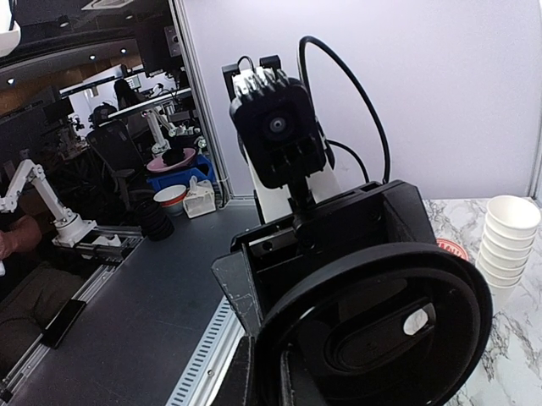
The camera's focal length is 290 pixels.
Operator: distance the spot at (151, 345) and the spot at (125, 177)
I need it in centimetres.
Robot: 183.0 centimetres
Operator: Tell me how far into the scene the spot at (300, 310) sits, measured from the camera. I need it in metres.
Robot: 0.076 metres
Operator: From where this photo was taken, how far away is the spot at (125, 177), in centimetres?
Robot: 206.5 centimetres
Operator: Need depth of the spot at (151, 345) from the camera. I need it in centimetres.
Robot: 50.5 centimetres
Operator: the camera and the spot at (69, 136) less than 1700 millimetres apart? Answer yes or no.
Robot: no
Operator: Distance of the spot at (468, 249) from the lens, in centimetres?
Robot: 54.1 centimetres
